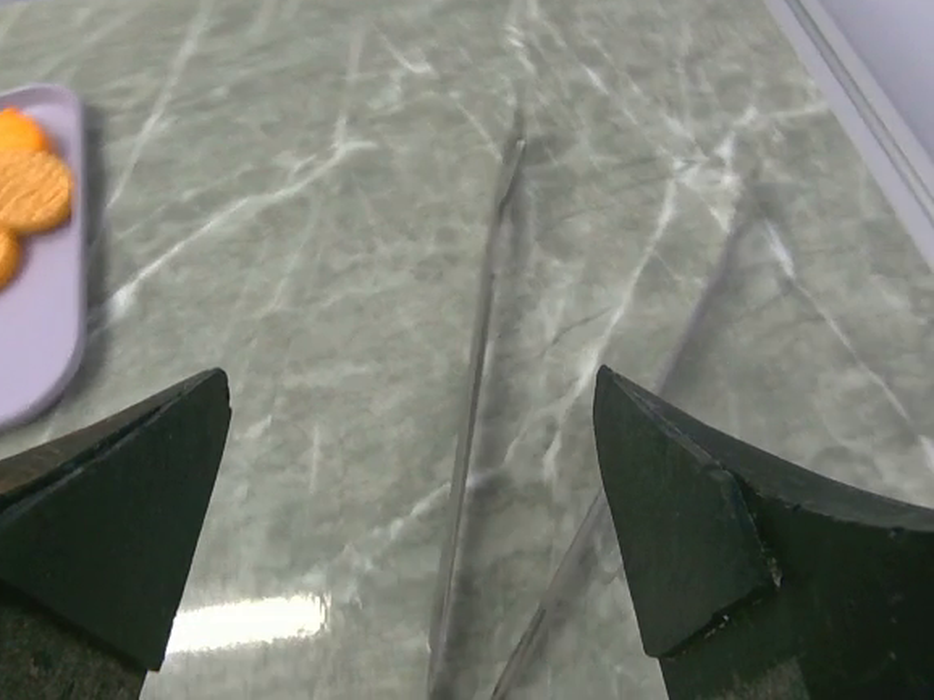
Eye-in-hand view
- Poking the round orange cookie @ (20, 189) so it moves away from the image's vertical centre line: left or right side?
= right
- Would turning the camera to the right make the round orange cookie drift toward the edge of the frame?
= yes
